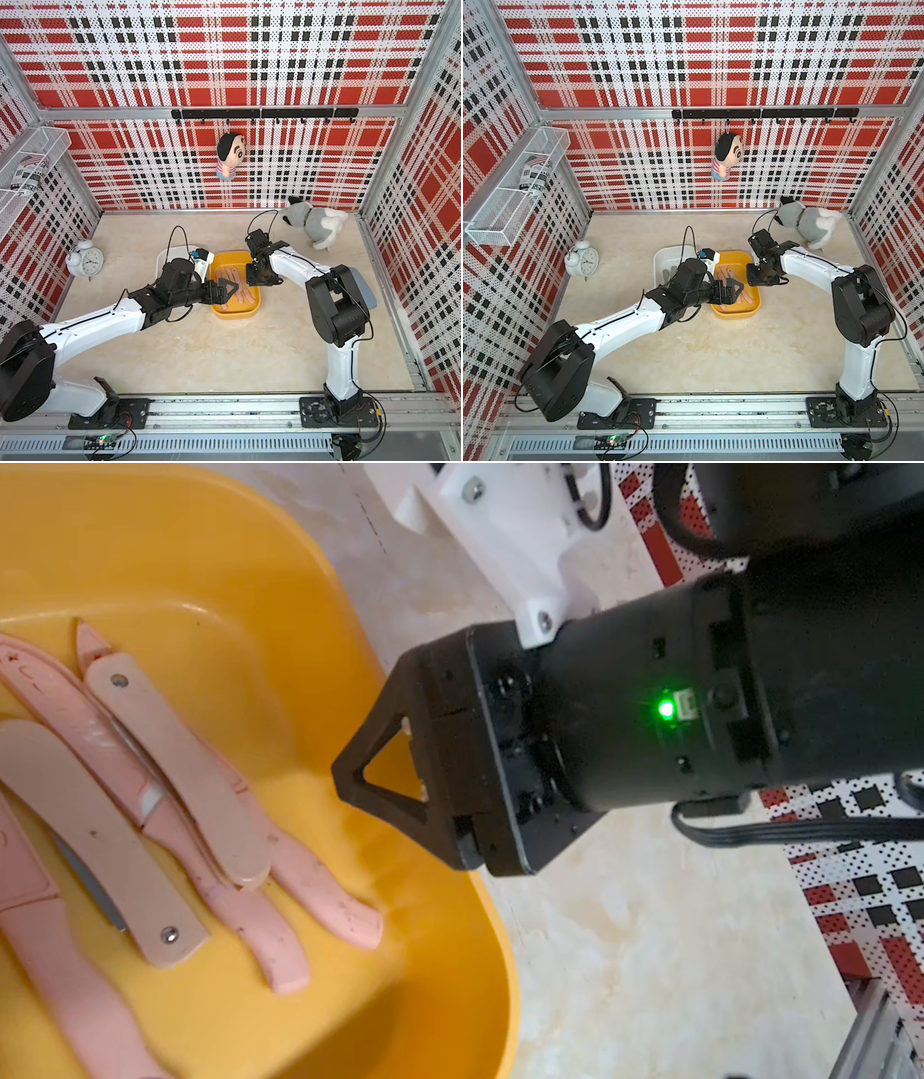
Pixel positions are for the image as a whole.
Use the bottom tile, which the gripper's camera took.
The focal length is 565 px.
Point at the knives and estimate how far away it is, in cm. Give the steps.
Pixel: (114, 815)
Edges: (2, 724), (188, 956)
Size in pixels = √((188 - 2)² + (956 - 724)²) = 297 px
Actual size ≈ 10.1 cm
Depth = focal length · actual size / size in pixels = 565 · 10.1 / 297 = 19.2 cm
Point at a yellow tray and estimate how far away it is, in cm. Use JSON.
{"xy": [61, 473], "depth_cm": 18.3}
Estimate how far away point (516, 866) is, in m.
0.156
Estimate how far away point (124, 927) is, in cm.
20.3
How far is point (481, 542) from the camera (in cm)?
16.9
